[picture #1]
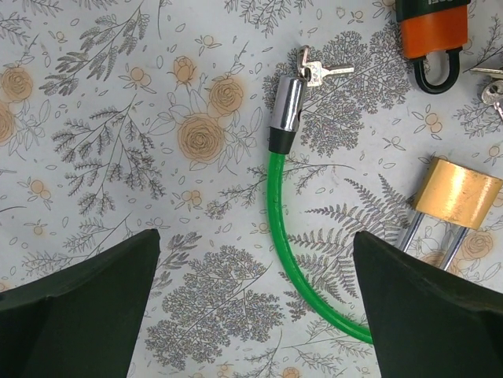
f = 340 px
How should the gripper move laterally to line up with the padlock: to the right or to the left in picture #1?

right

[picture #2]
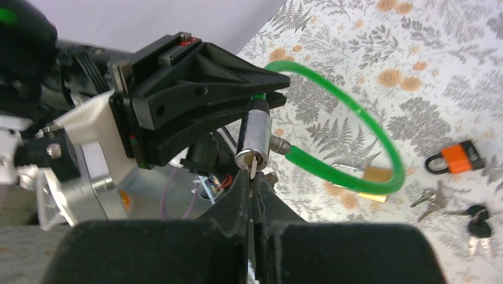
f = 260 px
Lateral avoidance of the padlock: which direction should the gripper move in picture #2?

left

